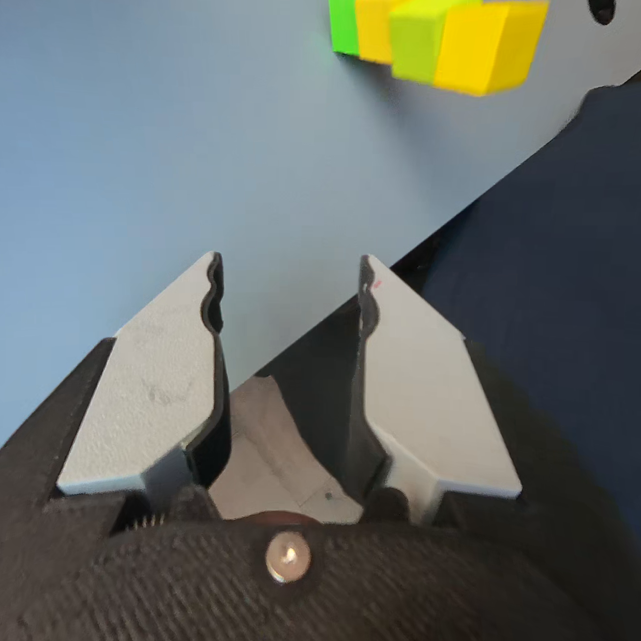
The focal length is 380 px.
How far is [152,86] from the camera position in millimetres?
158

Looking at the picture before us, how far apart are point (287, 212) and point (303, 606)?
173 millimetres

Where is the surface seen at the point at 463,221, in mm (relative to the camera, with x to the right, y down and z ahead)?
(92, -67, 251)

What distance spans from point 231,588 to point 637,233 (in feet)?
0.762

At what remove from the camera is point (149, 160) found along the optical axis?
16.2 cm

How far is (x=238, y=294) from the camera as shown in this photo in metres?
0.187

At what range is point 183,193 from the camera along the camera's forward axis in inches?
6.69

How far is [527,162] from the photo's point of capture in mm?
264

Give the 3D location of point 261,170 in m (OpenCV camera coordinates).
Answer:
(-0.031, -0.077, 0.185)

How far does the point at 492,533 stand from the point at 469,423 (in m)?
0.020

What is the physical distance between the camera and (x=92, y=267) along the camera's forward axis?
0.156 meters

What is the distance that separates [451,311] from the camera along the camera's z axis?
221 mm

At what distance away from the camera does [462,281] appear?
0.228 meters

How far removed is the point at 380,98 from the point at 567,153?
5.17 inches

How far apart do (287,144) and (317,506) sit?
3.697ft

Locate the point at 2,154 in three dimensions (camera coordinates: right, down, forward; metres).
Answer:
(-0.127, -0.067, 0.137)

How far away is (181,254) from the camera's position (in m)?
0.173

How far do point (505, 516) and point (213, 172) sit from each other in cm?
17.2
